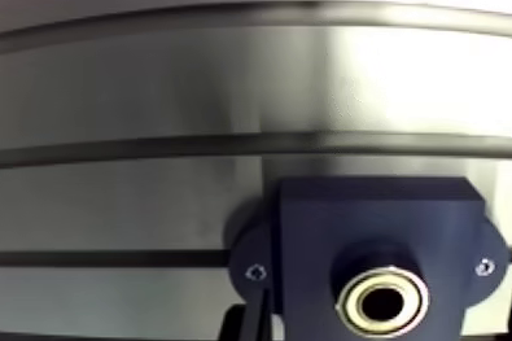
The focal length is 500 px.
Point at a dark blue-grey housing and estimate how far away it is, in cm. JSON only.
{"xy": [368, 221], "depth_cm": 17.5}
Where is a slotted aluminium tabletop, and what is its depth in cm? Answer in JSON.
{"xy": [83, 201], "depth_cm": 19.6}
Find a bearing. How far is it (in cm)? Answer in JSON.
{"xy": [346, 304], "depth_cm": 18.3}
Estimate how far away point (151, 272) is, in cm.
21.3
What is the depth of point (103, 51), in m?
0.17
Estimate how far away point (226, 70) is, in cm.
17.2
